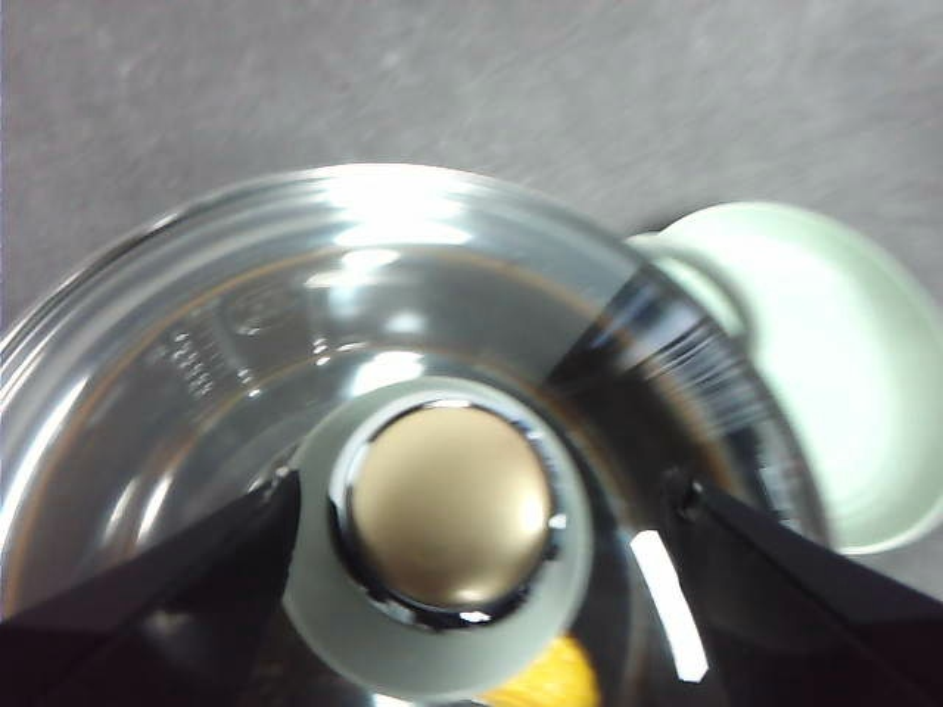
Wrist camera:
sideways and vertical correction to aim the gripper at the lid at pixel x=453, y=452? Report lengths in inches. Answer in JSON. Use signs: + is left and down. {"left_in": 0.2, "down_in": -0.3}
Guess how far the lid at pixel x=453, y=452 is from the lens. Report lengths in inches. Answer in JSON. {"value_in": 5.2}
